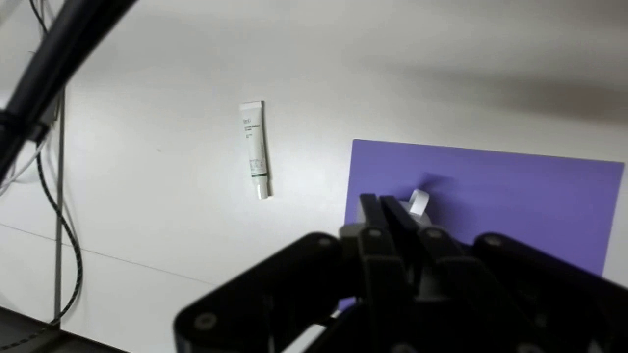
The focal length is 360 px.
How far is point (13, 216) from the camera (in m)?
0.678
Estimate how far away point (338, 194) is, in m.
0.521
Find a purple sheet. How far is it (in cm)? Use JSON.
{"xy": [539, 199], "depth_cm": 45.7}
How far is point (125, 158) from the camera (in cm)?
60.0
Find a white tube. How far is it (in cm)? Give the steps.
Location: (251, 109)
Opposite edges: (251, 102), (257, 196)
Apparent size = sqrt((257 - 251)^2 + (196 - 102)^2) = 94 px
Physical size: about 13.9 cm
Distance = focal length * physical size / apparent size = 360 * 13.9 / 94 = 53.2 cm
